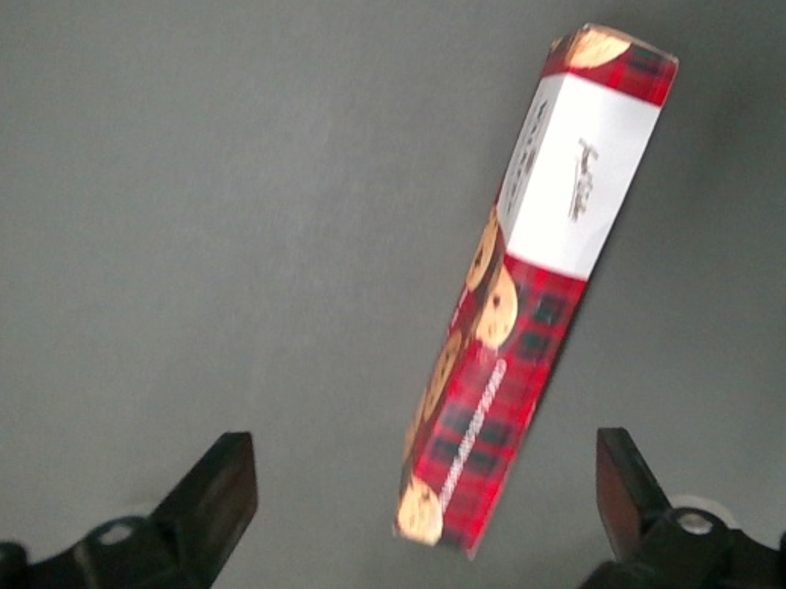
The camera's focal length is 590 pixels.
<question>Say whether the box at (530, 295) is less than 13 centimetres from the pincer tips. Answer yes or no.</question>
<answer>yes</answer>
